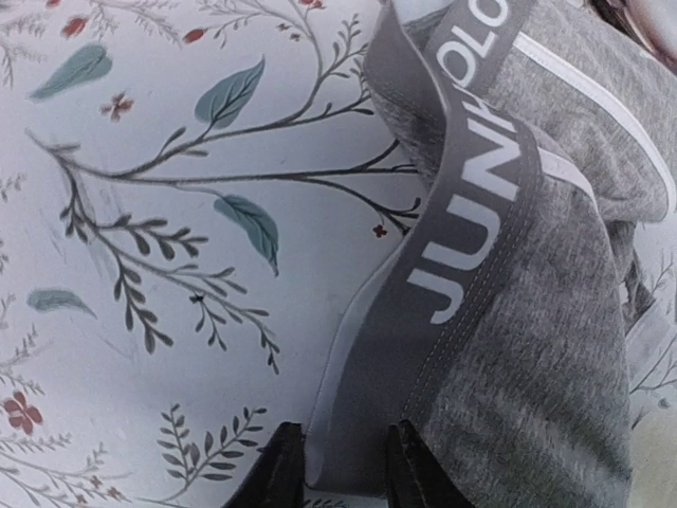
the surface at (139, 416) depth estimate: 3 inches.
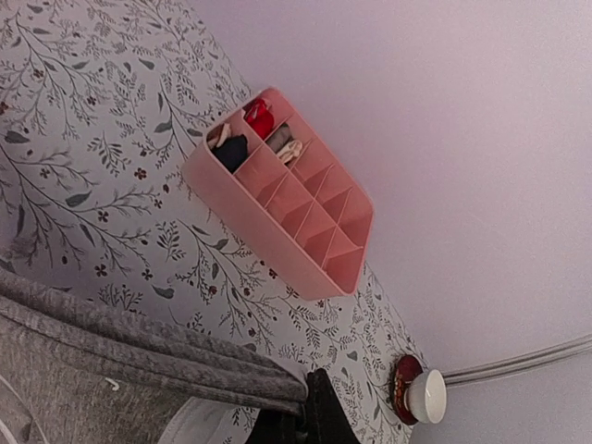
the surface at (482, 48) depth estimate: 15 inches.
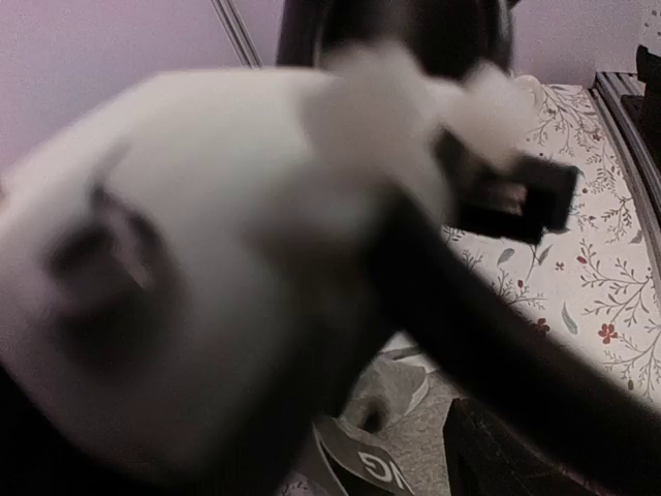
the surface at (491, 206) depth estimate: 3 inches.
